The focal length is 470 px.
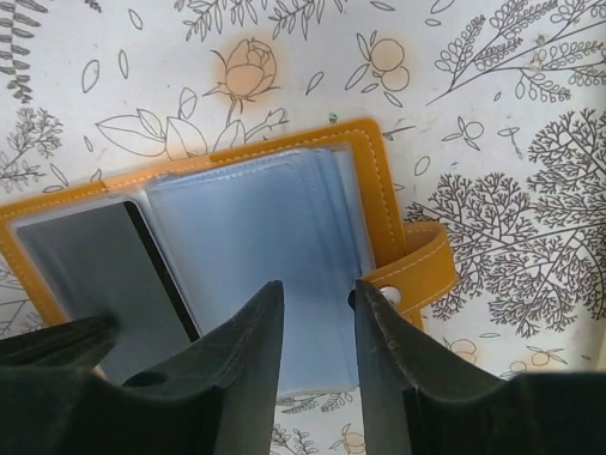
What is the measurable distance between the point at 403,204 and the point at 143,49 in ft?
0.332

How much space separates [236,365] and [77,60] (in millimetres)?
130

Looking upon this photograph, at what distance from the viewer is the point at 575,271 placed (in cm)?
16.4

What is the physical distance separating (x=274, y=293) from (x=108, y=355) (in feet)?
0.361

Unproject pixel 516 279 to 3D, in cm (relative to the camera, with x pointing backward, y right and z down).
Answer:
(-16.9, 7.9, 1.9)

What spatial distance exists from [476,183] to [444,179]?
0.035 feet

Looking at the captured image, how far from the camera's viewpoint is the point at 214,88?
15.8cm

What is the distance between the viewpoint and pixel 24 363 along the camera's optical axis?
0.160 meters

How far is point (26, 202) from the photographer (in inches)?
7.21

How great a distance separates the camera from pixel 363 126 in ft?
0.502

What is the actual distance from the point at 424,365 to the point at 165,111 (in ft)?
0.408

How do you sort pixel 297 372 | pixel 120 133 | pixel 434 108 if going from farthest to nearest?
1. pixel 297 372
2. pixel 120 133
3. pixel 434 108

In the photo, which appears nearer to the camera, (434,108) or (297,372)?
(434,108)

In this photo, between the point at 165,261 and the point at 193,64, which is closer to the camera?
the point at 193,64

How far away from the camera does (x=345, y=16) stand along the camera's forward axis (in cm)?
14.2

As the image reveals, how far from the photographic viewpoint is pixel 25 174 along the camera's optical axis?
183 mm

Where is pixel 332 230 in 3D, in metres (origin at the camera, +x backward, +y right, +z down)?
(-0.162, 0.010, 0.001)

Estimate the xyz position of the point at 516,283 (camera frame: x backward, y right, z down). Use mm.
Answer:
(-169, 79, 21)

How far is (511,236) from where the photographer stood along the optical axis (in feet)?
0.533

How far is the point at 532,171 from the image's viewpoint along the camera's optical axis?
0.499 feet

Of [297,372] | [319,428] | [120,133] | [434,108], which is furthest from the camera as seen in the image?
[319,428]

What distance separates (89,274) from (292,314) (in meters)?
0.082

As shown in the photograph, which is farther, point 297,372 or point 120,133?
point 297,372
